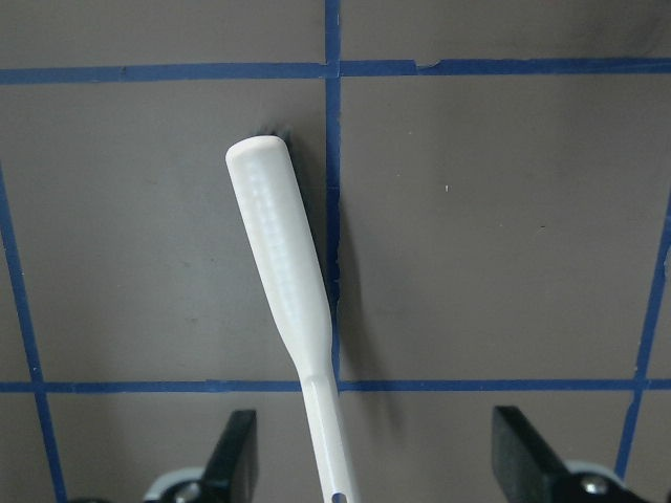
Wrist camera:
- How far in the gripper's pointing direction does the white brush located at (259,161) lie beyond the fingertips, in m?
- Around 0.126 meters to go.
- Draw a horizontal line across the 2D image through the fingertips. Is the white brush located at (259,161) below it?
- No.
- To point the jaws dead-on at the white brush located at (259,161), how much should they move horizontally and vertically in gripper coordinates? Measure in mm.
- Move the gripper 57 millimeters left and 99 millimeters up.
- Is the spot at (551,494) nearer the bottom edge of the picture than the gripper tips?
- Yes.
